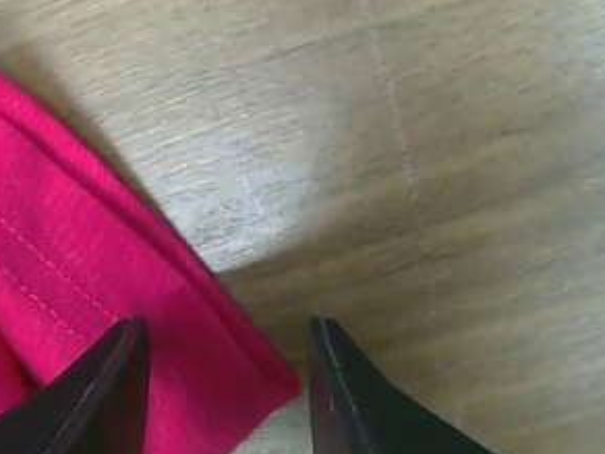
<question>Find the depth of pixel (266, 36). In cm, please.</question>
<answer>15 centimeters</answer>
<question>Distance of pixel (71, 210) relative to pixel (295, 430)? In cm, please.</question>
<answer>6 centimeters</answer>
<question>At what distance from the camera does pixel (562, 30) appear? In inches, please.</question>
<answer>5 inches</answer>
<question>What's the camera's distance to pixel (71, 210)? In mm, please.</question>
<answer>149 millimeters</answer>
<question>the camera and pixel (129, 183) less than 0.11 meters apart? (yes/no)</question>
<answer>no</answer>
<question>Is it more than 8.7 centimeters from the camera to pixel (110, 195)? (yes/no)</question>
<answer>yes</answer>
